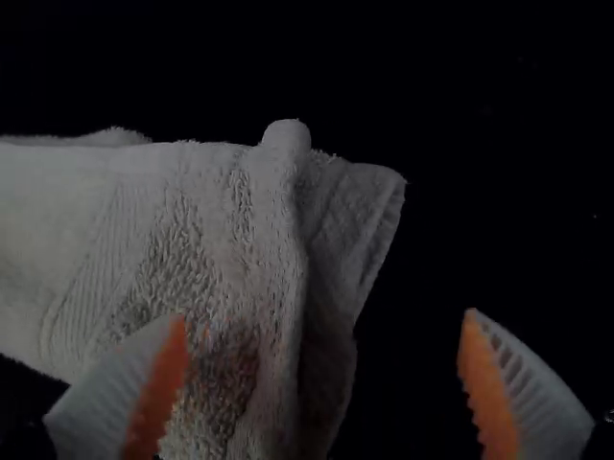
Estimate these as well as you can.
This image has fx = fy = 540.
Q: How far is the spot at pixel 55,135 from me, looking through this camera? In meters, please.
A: 0.225 m or so.
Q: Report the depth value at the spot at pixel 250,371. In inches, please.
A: Close to 4.9 in.
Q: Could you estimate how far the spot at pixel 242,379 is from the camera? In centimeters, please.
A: Roughly 12.6 cm from the viewpoint.
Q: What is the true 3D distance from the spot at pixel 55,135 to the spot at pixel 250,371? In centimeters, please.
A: My estimate is 17.0 cm.
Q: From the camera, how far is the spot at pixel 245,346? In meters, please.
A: Around 0.126 m.
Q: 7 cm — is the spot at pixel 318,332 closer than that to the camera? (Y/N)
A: N
